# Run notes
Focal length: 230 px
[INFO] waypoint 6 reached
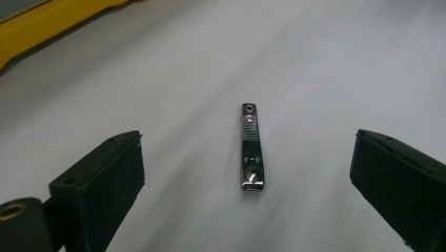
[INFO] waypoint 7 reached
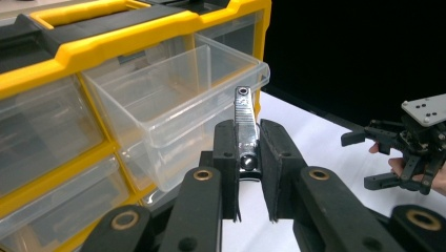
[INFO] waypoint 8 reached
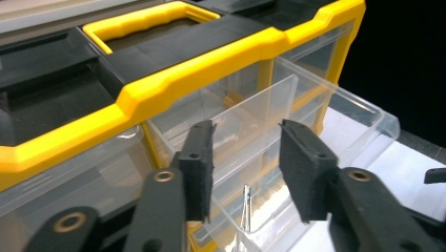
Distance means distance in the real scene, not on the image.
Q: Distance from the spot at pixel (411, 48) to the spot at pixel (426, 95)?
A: About 0.204 meters
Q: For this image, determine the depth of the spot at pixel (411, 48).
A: About 0.864 meters
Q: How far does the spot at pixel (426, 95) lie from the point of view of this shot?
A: About 0.915 meters
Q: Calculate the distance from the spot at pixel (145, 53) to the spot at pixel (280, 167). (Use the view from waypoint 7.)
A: About 0.215 meters
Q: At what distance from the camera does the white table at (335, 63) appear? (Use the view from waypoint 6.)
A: About 0.177 meters
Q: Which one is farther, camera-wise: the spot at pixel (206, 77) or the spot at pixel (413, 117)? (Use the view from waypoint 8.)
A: The spot at pixel (413, 117)
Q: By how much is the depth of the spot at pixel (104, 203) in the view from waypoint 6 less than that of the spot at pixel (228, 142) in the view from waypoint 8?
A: 0.109 meters
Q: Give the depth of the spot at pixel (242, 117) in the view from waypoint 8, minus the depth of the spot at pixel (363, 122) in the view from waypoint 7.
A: -0.985 meters
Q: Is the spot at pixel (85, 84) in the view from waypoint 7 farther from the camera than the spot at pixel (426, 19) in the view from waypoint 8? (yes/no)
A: No
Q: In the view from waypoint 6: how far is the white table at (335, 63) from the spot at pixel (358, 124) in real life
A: About 0.054 meters
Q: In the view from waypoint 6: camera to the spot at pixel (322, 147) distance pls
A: About 0.141 meters
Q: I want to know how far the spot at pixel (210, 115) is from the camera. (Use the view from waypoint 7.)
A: About 0.165 meters
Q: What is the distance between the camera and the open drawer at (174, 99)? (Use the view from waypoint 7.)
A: About 0.235 meters
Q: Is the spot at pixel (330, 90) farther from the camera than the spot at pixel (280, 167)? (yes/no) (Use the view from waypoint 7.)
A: Yes
